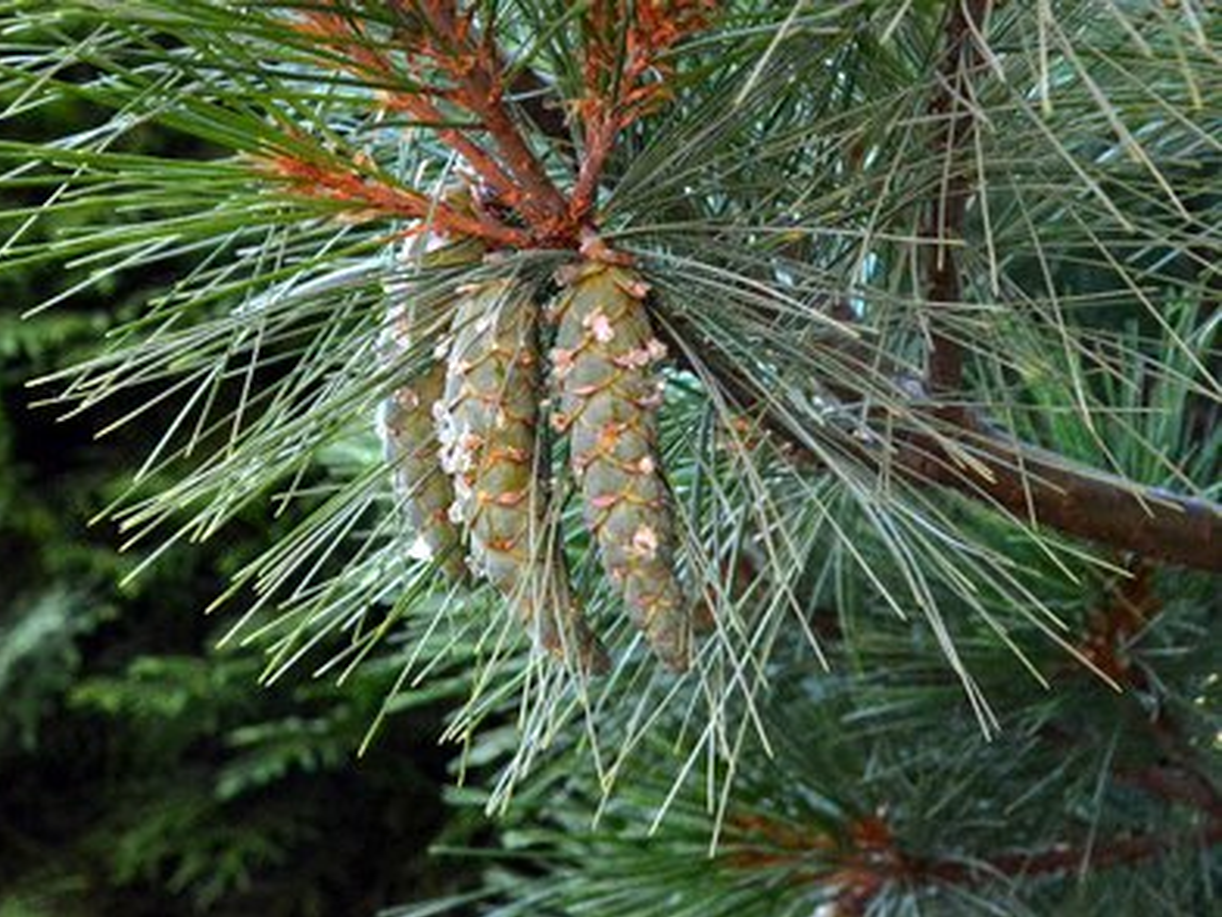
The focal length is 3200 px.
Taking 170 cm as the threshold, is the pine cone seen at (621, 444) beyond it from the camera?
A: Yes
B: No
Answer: B
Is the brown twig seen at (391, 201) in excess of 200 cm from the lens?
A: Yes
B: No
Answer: B
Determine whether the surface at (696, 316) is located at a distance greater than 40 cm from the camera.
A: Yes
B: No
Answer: A
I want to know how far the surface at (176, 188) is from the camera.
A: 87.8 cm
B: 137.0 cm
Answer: A
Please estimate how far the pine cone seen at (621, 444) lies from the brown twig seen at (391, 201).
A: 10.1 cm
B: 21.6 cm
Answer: A
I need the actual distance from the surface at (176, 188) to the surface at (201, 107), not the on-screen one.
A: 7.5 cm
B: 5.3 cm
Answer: B
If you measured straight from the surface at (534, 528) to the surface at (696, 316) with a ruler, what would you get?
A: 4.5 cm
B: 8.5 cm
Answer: B
